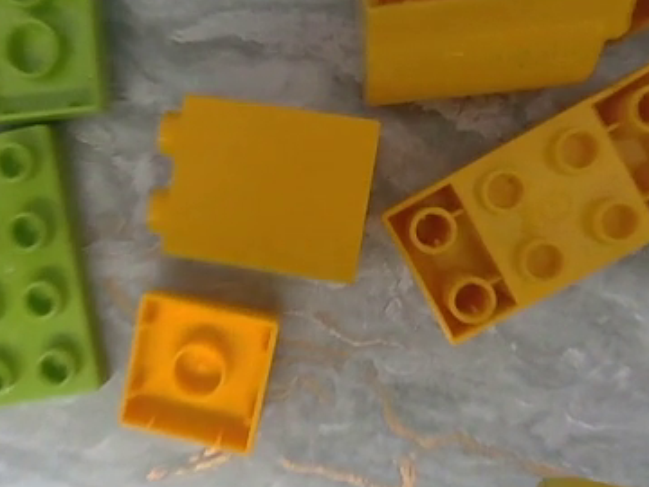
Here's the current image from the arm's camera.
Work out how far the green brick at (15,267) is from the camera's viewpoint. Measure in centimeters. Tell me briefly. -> Estimated at 15.8cm.
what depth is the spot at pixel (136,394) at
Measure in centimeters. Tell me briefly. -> Roughly 15.8cm.
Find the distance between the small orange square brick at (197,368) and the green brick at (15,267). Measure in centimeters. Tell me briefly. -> I get 4.9cm.
